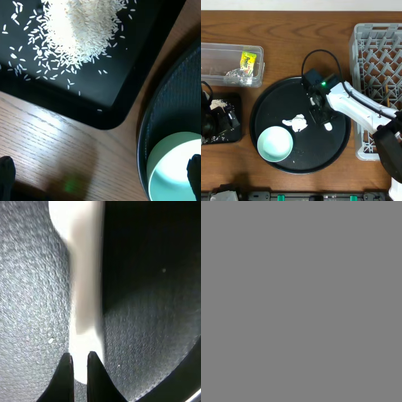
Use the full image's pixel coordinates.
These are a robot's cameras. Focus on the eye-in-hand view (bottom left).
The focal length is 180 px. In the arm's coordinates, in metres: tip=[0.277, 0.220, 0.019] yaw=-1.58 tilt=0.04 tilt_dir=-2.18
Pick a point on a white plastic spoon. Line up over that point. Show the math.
White plastic spoon: pixel (85, 284)
Where the gripper would land: (82, 340)
Error right in the picture ≈ 0.002 m
Error up in the picture ≈ 0.038 m
Picture right, in the arm's axes = (cos(yaw), sin(yaw)) = (cos(-1.58), sin(-1.58)) = (-0.009, -1.000)
Picture up, in the arm's axes = (-sin(yaw), cos(yaw)) = (1.000, -0.009)
Move = error right * picture right + error up * picture up = 0.002 * (-0.009, -1.000) + 0.038 * (1.000, -0.009) = (0.038, -0.002) m
Target = tip + move = (0.277, 0.220) + (0.038, -0.002) = (0.315, 0.218) m
Distance to move = sqrt(0.038^2 + (-0.002)^2) = 0.038 m
Lined up before moving (within 0.02 m)? 0.038 >= 0.02, so no
